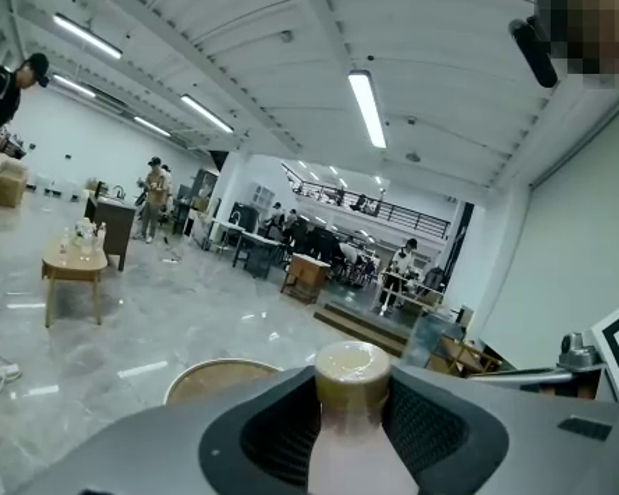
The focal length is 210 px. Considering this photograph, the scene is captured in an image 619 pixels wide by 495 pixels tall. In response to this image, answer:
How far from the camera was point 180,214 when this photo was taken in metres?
4.797

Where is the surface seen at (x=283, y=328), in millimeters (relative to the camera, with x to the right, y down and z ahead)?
(-317, 933, 2360)

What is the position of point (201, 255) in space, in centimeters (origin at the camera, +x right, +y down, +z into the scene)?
(-222.0, 14.7, 421.0)

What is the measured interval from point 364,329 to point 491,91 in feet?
10.419

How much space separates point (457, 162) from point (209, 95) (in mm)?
4075

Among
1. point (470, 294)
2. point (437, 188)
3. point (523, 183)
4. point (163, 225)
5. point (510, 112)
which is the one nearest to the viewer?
point (510, 112)

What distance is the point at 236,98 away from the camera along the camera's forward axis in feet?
9.001

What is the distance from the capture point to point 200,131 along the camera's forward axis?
14.668ft

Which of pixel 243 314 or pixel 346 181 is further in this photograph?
pixel 346 181

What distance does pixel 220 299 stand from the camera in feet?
8.395

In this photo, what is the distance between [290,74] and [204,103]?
2.247 m

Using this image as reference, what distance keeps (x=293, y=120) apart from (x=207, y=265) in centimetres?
288.0

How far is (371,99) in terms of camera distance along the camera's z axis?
1.686 meters

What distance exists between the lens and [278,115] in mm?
3258

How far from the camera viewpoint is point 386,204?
475.9cm

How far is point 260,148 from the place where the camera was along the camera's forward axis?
469.5 centimetres

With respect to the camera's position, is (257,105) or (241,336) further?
(257,105)
